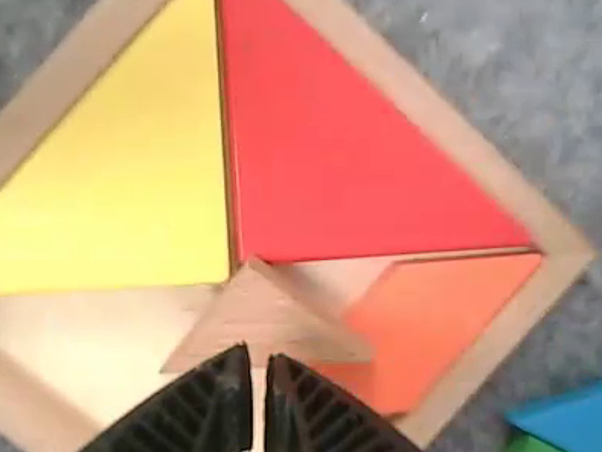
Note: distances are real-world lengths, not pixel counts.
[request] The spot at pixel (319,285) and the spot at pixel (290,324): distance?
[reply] 1.1 cm
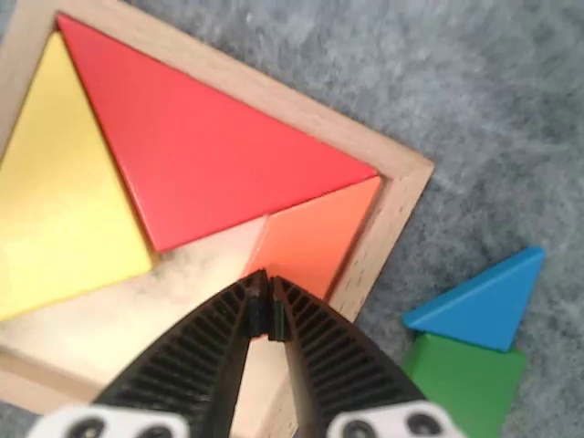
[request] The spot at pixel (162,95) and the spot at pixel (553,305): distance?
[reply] 13.8 cm
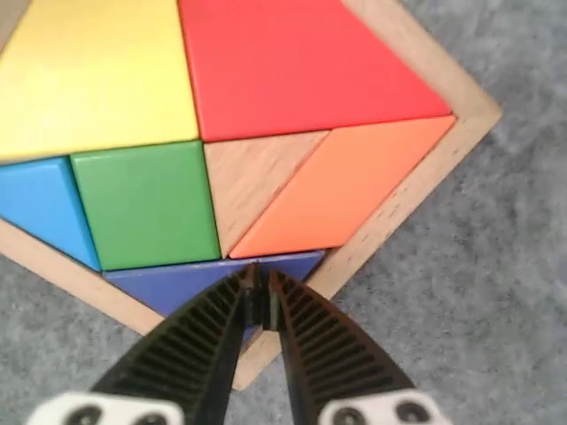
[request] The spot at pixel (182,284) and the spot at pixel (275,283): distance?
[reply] 3.0 cm
